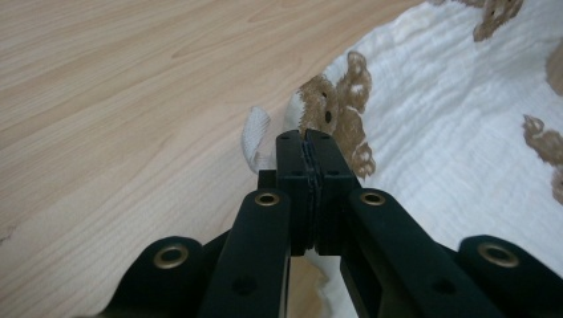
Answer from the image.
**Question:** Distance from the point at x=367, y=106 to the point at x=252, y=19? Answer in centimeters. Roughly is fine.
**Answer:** 16 cm.

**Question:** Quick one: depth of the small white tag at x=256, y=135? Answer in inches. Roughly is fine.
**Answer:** 8 in.

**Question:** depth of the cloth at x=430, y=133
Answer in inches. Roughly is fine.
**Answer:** 8 in.

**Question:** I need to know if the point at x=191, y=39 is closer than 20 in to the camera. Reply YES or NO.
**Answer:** YES.

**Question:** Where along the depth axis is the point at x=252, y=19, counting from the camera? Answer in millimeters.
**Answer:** 258 mm.

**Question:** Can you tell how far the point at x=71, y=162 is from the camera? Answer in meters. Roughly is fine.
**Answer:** 0.18 m.

